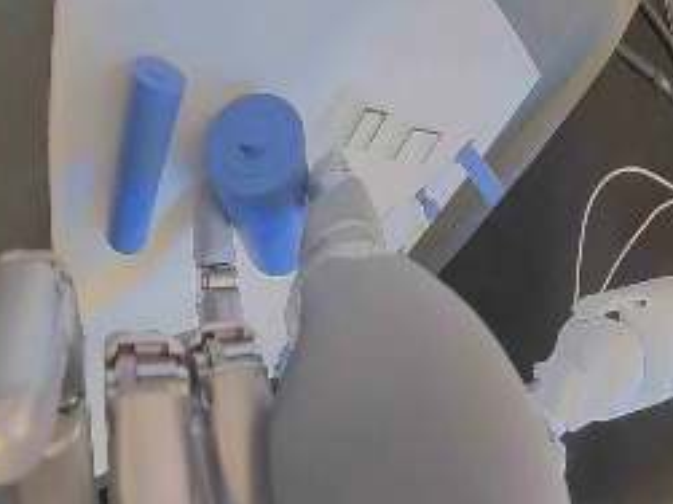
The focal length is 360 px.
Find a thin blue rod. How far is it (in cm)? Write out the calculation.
Position in the image: (143, 151)
Edge pixels: (129, 254), (160, 61)
Size in the image = sqrt((160 - 129)^2 + (254 - 61)^2) = 195 px
True size ≈ 4.8 cm
Distance = focal length * true size / size in the image = 360 * 4.8 / 195 = 8.9 cm
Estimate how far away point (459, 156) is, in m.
0.259
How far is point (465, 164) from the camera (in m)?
0.257
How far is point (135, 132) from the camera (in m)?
0.081
